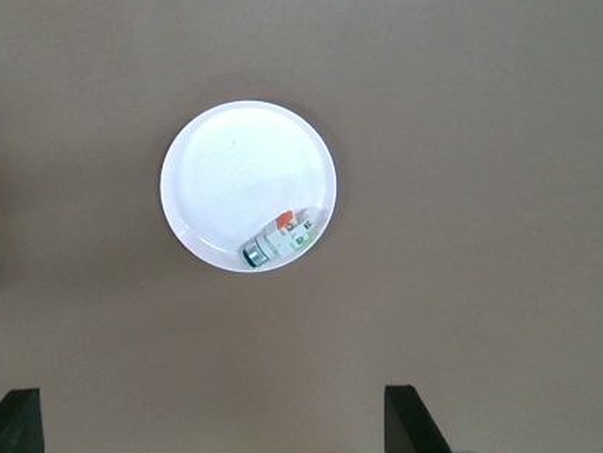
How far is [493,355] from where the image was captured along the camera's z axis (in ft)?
2.326

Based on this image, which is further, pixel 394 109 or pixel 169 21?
pixel 394 109

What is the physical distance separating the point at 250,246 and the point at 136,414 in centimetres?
25.9

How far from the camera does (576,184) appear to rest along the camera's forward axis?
2.143 feet

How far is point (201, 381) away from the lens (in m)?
0.691

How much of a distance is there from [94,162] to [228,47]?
187 mm

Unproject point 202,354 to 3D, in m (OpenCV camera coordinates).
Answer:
(-0.115, 0.147, 0.680)

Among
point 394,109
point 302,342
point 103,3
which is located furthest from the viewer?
point 302,342

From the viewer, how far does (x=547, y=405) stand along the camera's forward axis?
2.411ft

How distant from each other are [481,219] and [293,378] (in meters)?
0.281

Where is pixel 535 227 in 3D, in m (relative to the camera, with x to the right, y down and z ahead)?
(0.256, 0.000, 0.665)

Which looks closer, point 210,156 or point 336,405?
point 210,156

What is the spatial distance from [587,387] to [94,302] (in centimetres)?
58.6

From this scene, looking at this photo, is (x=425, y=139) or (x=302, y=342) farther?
(x=302, y=342)

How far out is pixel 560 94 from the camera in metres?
0.622

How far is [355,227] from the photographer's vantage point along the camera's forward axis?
64.8 cm

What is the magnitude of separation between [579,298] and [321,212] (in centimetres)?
31.6

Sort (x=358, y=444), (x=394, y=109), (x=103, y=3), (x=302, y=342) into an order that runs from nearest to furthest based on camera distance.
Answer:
(x=103, y=3)
(x=394, y=109)
(x=302, y=342)
(x=358, y=444)

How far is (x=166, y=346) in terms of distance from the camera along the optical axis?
674 mm

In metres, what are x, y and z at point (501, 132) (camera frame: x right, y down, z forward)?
(0.210, -0.100, 0.629)

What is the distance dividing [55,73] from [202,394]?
1.313ft

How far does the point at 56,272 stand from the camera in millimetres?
637

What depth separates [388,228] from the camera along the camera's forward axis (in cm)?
65.2
